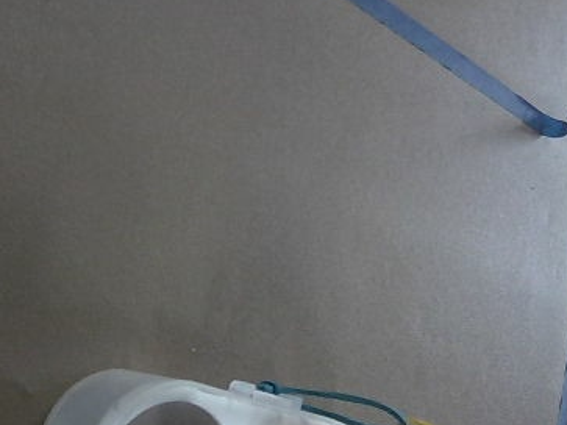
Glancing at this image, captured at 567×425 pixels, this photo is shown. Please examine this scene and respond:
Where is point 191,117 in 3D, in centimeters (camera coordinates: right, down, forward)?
(-2.9, -3.0, 23.2)

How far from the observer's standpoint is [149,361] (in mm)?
219

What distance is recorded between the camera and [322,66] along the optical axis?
272 mm

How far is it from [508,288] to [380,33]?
13.9 cm

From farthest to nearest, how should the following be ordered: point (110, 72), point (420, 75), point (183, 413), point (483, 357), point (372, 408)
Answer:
point (483, 357), point (420, 75), point (372, 408), point (110, 72), point (183, 413)

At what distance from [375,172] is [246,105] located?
0.068m

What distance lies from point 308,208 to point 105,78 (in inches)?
3.51

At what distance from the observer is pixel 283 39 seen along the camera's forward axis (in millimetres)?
259

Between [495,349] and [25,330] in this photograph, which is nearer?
[25,330]

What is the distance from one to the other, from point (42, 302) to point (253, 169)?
86 millimetres

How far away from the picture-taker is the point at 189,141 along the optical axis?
0.761 ft

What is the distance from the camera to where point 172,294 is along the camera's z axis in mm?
226

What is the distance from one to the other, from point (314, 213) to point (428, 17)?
0.105 metres

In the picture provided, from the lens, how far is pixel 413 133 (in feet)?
1.001

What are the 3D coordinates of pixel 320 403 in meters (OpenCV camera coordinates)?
(0.014, 0.071, 0.267)

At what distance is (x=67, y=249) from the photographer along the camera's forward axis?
0.666 ft

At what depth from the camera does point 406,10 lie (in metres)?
0.304

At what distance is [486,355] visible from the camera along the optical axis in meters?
0.338

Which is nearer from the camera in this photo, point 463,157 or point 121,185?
point 121,185

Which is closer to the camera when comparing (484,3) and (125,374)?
(125,374)

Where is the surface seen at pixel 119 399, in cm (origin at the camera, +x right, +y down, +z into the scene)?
(-4.2, 4.8, 18.4)

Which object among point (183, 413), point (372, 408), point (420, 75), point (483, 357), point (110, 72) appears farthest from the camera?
point (483, 357)

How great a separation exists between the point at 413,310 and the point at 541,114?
0.436 ft
